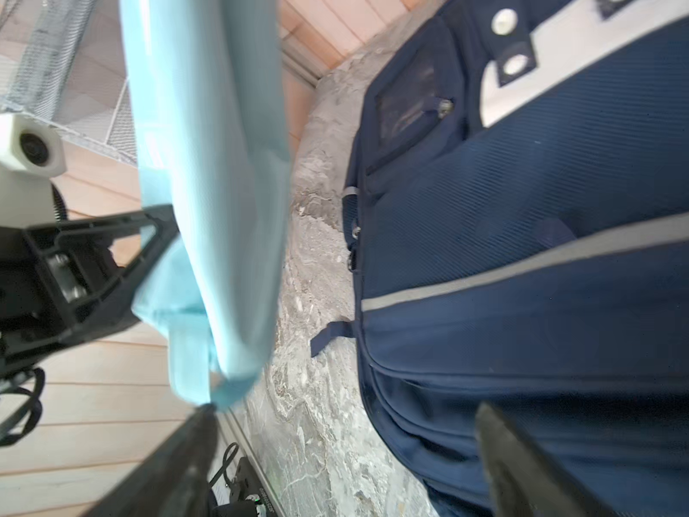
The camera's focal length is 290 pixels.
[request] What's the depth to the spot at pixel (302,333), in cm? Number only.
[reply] 46.1
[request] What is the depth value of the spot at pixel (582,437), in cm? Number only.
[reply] 12.2
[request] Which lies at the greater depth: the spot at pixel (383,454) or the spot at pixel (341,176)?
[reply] spot at pixel (341,176)
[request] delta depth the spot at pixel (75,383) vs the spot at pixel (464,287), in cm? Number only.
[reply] 35.1
